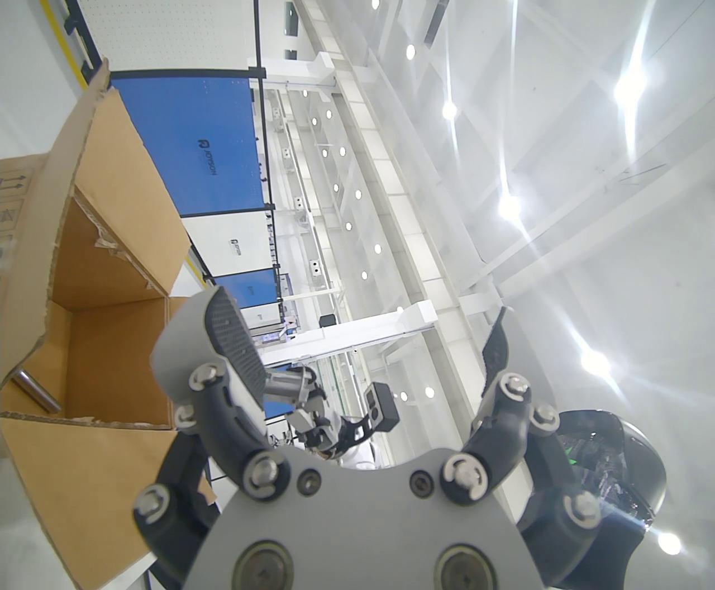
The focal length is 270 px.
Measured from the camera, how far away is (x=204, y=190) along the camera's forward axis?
264.4 centimetres

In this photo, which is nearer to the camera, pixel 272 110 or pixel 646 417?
pixel 646 417

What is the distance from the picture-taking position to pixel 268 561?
0.148 ft

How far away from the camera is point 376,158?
19.091 feet

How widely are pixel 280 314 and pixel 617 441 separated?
5.866 metres

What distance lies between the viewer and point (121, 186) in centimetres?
32.0

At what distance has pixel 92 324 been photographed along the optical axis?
0.426m

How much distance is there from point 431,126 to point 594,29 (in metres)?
2.765

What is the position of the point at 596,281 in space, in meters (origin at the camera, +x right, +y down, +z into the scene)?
(2.960, -0.164, 3.286)

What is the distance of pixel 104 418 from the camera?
0.377 metres

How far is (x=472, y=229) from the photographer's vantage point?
4.886 metres

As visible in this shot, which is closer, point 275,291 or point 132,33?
point 132,33

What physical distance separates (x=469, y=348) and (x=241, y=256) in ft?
13.686

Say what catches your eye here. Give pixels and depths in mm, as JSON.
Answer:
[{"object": "box", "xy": [106, 313], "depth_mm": 440}]

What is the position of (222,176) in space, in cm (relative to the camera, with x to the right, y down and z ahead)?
(-139.7, -116.0, 256.3)

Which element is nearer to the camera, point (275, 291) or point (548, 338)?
point (548, 338)

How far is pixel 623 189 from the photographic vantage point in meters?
2.985

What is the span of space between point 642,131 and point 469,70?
2678mm
